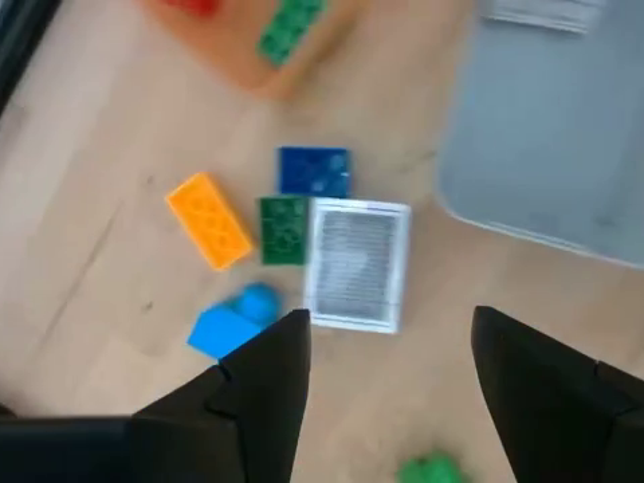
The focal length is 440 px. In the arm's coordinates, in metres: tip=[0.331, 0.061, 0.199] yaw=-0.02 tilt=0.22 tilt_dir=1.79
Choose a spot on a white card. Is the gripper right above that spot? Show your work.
White card: at (356, 260)
Spot straight below the gripper: (380, 235)
Offset right in the image ≈ -0.017 m
Offset up in the image ≈ -0.017 m
Image right, in the arm's axes = (cos(yaw), sin(yaw)) = (cos(-0.02), sin(-0.02)) = (1.000, -0.020)
Image up, in the arm's axes = (-sin(yaw), cos(yaw)) = (0.020, 1.000)
Move = offset right · image right + offset up · image up = -0.017 · (1.000, -0.020) + (-0.017) · (0.020, 1.000) = (-0.017, -0.017) m
New position = tip + move = (0.331, 0.061) + (-0.017, -0.017) = (0.314, 0.044) m
Length of the move = √((-0.017)² + (-0.017)²) = 0.024 m
Lined up (within 0.02 m)? 0.024 ≥ 0.02, so no
